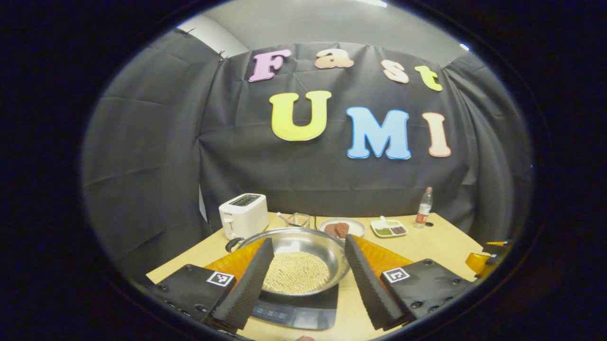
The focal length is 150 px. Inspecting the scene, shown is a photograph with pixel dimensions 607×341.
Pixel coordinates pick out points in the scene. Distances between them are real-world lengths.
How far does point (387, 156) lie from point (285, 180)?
1.904ft

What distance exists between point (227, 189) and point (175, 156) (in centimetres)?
42.0

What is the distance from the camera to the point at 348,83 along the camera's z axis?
72.8 centimetres

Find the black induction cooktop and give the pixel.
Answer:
[303,310]

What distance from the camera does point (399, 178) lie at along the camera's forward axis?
723 millimetres

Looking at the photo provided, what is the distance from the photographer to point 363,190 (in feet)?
2.512

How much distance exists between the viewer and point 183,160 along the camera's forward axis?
27.84 inches

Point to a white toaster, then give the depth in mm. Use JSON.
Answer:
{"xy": [243, 215], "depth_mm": 501}

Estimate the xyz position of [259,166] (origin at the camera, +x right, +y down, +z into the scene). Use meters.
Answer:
(-0.249, -0.045, 0.830)

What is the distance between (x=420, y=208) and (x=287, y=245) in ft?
2.116

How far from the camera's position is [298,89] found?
2.549 ft

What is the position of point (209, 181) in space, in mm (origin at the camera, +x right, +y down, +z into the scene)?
(-620, 62, 864)

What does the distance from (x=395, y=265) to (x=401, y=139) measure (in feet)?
2.803

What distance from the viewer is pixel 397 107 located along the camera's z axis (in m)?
0.694

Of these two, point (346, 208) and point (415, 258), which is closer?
point (415, 258)

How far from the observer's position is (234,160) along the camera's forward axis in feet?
2.761

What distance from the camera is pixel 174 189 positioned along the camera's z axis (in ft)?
2.073

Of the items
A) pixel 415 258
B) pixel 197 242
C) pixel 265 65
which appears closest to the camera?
pixel 415 258

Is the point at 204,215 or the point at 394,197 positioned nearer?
the point at 394,197
